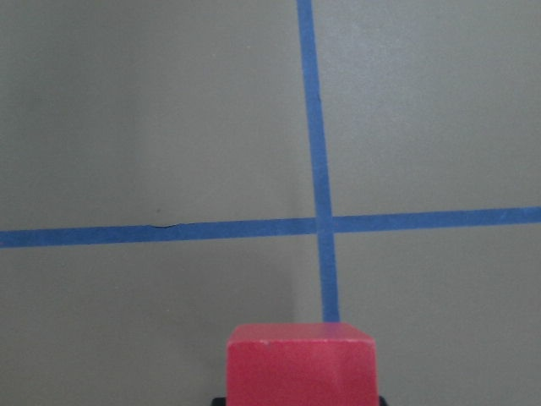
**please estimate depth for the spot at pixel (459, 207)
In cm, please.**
24.0 cm from the camera.

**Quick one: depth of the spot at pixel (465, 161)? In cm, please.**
I'd say 24.6 cm.

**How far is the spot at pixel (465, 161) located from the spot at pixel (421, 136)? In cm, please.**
Straight line: 3.1 cm.

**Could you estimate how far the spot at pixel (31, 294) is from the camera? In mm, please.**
It's 226 mm away.

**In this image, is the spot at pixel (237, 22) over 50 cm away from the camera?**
no

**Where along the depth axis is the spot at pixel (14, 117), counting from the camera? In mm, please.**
Approximately 246 mm.

